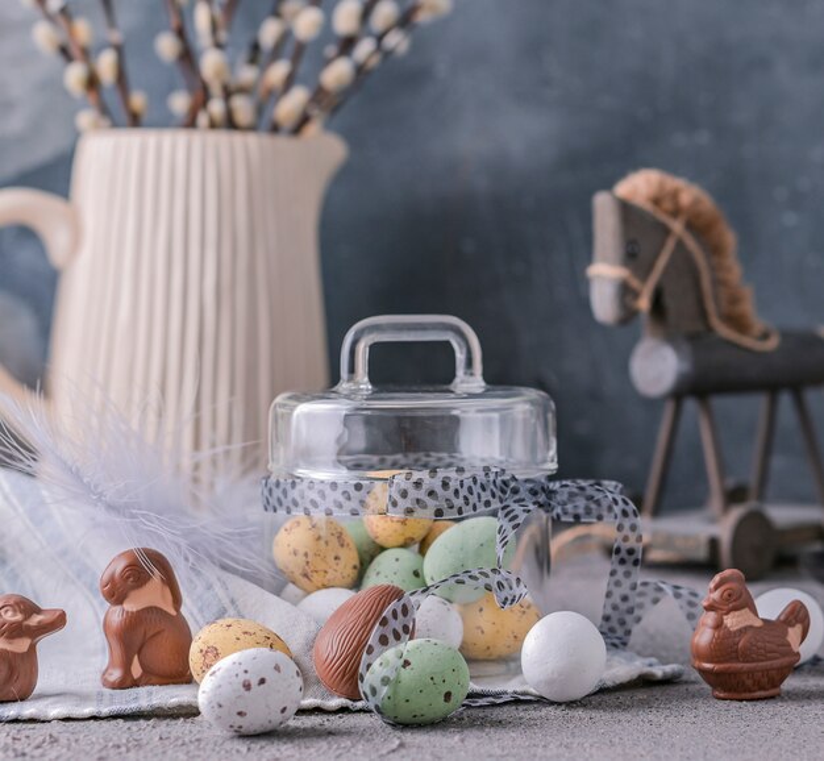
<question>length the brown chocolate egg at (350, 639) please
Measure in millimeters.</question>
<answer>33</answer>
<question>need width of the speckled candy egg at (252, 691)
Measure in millimeters.</question>
<answer>23</answer>
<question>Tell me how far it is between the brown chocolate egg at (350, 639) and the speckled candy egg at (252, 691). Measure in millimeters.</question>
<answer>42</answer>
<question>Does the green candy egg at (420, 682) measure less than 56 mm from side to side? (yes/no)</question>
<answer>yes</answer>
